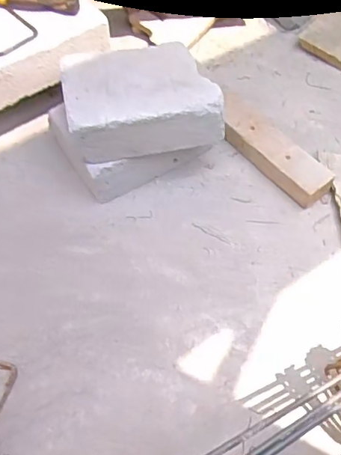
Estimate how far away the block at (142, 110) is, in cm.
69.3
